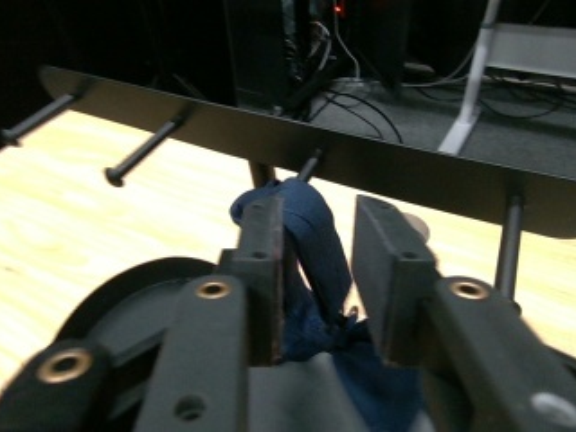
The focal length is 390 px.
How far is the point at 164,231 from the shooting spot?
0.390m

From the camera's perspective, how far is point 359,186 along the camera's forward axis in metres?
0.145

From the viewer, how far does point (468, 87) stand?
4.659ft

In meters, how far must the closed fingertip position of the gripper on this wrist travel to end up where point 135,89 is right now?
0.110

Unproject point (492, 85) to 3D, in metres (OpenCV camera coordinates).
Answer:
(0.910, -0.582, 1.738)

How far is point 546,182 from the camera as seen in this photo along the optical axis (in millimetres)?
112

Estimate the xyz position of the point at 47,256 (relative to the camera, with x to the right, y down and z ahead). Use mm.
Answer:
(-238, 40, 383)

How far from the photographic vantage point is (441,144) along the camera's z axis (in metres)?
1.440

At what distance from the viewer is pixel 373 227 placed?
0.090 metres

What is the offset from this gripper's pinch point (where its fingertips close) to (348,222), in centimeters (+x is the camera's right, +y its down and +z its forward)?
(4.9, -0.1, 25.9)

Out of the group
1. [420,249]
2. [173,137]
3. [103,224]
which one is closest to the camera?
[420,249]

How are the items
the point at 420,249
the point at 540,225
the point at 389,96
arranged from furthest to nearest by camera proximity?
1. the point at 389,96
2. the point at 540,225
3. the point at 420,249

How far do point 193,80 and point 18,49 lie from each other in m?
0.611

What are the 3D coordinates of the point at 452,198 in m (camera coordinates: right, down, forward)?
(0.055, -0.006, 0.130)

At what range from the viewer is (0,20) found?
1002 mm

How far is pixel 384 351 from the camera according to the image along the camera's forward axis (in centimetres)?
8.2

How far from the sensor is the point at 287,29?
1.584 metres

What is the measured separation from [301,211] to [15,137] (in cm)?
14.1

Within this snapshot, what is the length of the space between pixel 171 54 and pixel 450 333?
1.550 metres

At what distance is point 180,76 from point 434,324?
5.165 ft

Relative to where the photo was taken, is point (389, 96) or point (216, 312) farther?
point (389, 96)

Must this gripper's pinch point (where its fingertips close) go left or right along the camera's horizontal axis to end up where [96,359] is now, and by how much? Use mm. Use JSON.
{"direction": "left", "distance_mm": 37}

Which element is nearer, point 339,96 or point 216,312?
point 216,312

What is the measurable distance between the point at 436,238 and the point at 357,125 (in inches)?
52.98

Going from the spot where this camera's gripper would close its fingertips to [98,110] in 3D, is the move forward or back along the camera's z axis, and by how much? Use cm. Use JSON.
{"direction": "forward", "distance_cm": 8.0}

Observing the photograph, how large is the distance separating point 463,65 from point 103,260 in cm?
174.2

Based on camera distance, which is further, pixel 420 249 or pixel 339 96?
pixel 339 96
